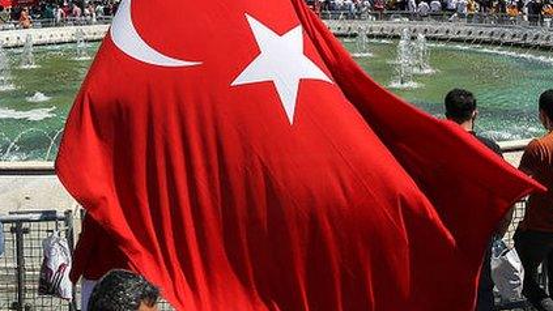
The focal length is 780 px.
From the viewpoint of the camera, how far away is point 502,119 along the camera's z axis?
1610 cm

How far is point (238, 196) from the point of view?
4.01 meters

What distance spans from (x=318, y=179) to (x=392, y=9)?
3702 centimetres

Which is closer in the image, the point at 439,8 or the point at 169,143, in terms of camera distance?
the point at 169,143

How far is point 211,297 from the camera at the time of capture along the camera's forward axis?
3837 millimetres

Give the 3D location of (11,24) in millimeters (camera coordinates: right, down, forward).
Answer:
(-12216, -6040, 34660)

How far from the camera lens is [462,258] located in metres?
4.04

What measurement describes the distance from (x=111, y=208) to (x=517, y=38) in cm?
2972

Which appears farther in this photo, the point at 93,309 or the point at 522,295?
the point at 522,295

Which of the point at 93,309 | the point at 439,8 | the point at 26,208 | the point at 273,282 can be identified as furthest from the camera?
the point at 439,8

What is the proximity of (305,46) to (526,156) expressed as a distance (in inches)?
63.7

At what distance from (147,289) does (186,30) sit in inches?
86.0

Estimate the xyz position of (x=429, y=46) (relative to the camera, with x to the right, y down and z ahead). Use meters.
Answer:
(6.29, -4.54, 32.48)

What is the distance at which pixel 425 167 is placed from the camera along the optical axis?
4.19 meters

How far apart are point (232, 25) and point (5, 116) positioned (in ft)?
43.7

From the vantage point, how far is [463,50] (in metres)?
30.9

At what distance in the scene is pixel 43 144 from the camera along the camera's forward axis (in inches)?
537

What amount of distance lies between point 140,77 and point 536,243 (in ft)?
8.95

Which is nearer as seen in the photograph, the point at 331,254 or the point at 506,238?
the point at 331,254

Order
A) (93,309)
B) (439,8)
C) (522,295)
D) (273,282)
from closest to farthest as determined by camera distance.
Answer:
(93,309), (273,282), (522,295), (439,8)

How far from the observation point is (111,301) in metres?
2.39

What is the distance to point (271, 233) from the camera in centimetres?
397

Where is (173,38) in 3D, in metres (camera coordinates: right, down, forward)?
(-0.58, -0.66, 4.29)
